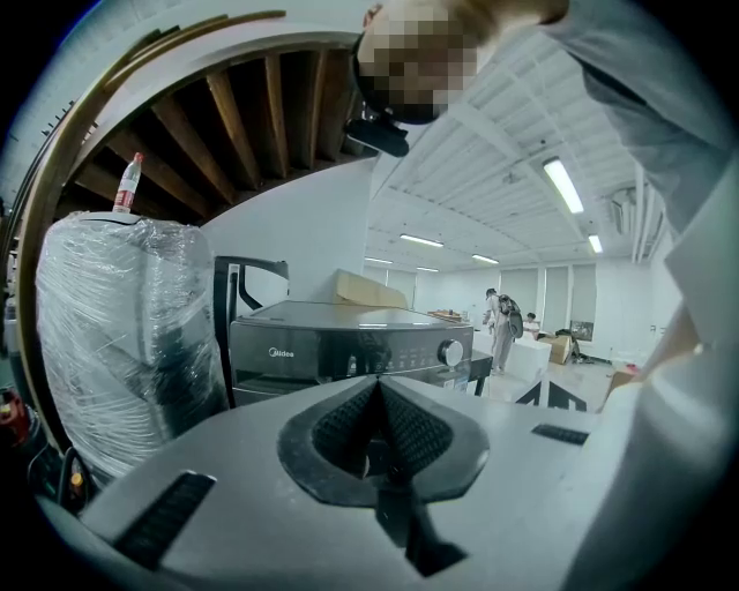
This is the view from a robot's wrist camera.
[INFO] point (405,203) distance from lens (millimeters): 2821
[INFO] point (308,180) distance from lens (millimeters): 1492
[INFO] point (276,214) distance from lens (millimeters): 1429
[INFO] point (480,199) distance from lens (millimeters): 2360
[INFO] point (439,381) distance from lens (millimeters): 390
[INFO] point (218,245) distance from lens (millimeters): 1262
